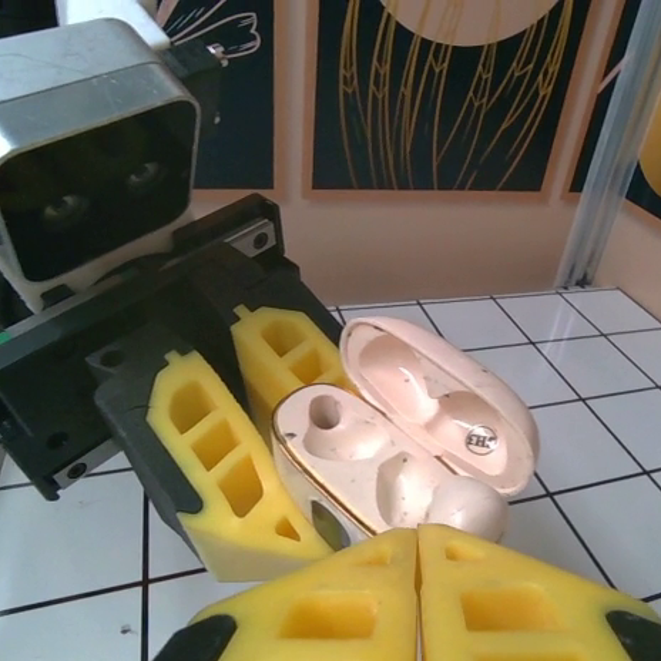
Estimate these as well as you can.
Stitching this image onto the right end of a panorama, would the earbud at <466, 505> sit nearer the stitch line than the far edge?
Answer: No.
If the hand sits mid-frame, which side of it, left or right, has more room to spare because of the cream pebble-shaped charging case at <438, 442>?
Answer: Left.
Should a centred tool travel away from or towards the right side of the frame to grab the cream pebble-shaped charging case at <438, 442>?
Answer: Towards.
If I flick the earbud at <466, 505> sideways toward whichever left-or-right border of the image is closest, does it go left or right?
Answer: Right.
